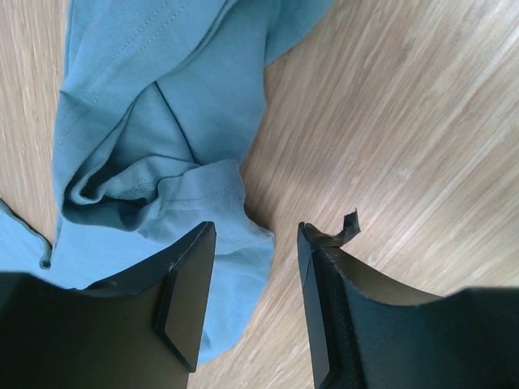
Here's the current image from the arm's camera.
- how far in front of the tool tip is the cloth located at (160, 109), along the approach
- 8.3 centimeters
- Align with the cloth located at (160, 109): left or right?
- left
